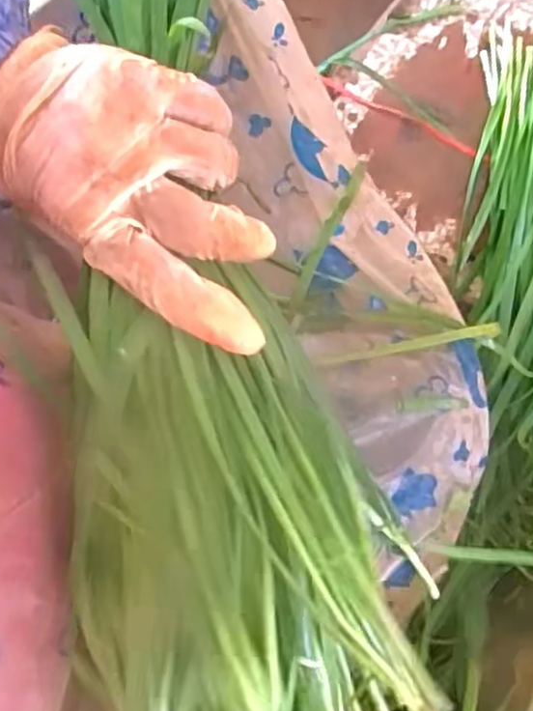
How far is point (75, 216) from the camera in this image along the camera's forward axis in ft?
0.819

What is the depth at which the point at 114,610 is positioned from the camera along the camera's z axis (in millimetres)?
288

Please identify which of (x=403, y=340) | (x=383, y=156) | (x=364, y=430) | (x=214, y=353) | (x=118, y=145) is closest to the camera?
(x=118, y=145)

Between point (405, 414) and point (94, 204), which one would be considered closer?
point (94, 204)

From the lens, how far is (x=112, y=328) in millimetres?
268

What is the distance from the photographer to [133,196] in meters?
0.252

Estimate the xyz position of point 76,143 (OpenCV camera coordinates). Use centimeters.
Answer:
(-6.9, -7.7, 24.5)

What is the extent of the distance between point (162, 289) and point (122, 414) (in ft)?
0.172

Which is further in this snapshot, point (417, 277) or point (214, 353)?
point (417, 277)

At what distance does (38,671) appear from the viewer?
0.910 ft

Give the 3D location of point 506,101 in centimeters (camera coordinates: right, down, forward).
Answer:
(20.7, -22.0, 58.2)

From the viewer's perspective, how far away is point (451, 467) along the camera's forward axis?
41.0 centimetres

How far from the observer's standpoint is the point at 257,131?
438mm

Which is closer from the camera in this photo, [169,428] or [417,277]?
[169,428]

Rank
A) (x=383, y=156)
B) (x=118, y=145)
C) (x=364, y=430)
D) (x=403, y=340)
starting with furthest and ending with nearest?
(x=383, y=156), (x=403, y=340), (x=364, y=430), (x=118, y=145)

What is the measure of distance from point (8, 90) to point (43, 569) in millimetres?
193

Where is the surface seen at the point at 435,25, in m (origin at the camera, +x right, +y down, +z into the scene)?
(0.155, -0.303, 0.613)

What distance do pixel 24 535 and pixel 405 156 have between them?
462 mm

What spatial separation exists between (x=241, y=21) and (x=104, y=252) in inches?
10.20

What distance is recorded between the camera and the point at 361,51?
2.020 feet

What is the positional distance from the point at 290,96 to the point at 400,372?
0.198 meters

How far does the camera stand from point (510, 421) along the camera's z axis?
1.708 feet

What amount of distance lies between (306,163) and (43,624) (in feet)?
1.002
